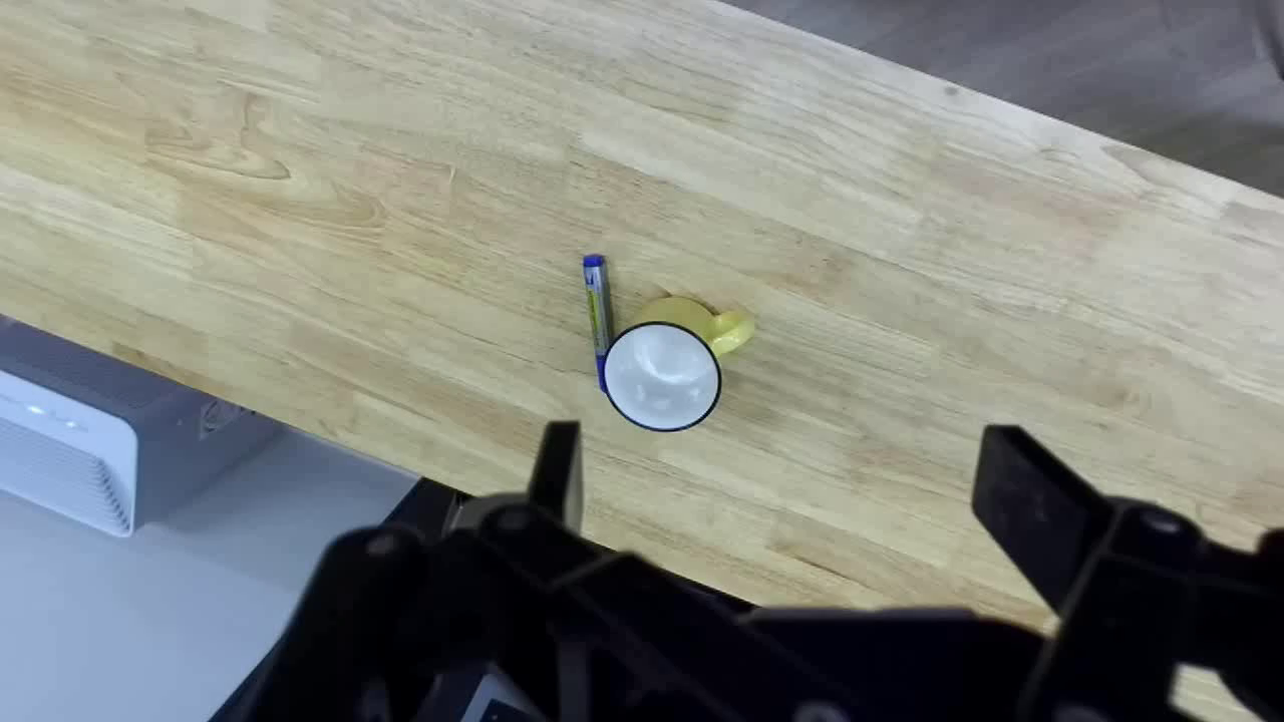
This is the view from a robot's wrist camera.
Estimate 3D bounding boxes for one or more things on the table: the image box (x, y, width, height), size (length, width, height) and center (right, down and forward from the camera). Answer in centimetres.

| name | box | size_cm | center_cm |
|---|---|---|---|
| yellow enamel mug | [603, 297, 152, 134] | [10.5, 9.4, 9.0] | [2.7, -0.8, 61.6] |

